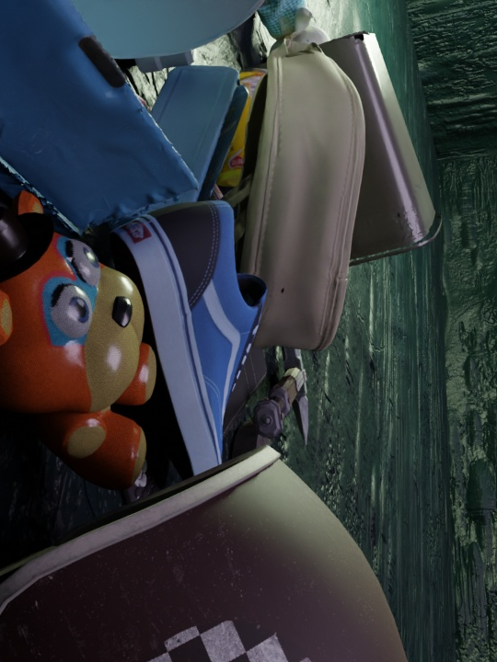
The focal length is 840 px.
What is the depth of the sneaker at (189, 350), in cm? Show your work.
Edges: (166, 207), (219, 465)
Physical size across the view ≈ 18.1 cm
Size in pixels = sqrt((219 - 166)^2 + (465 - 207)^2) = 263 px
Distance = focal length * physical size / size in pixels = 840 * 18.1 / 263 = 57.8 cm
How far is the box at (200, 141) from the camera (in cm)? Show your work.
Edges: (211, 66), (159, 208)
Physical size across the view ≈ 11.6 cm
Size in pixels = sqrt((211 - 159)^2 + (208 - 66)^2) = 151 px
Distance = focal length * physical size / size in pixels = 840 * 11.6 / 151 = 64.5 cm
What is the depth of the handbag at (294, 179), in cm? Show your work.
Edges: (316, 47), (287, 346)
Physical size across the view ≈ 25.4 cm
Size in pixels = sqrt((316 - 287)^2 + (346 - 47)^2) = 300 px
Distance = focal length * physical size / size in pixels = 840 * 25.4 / 300 = 71.1 cm
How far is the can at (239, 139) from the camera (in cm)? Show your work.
Edges: (254, 68), (225, 188)
Physical size across the view ≈ 12.1 cm
Size in pixels = sqrt((254 - 225)^2 + (188 - 68)^2) = 123 px
Distance = focal length * physical size / size in pixels = 840 * 12.1 / 123 = 82.6 cm
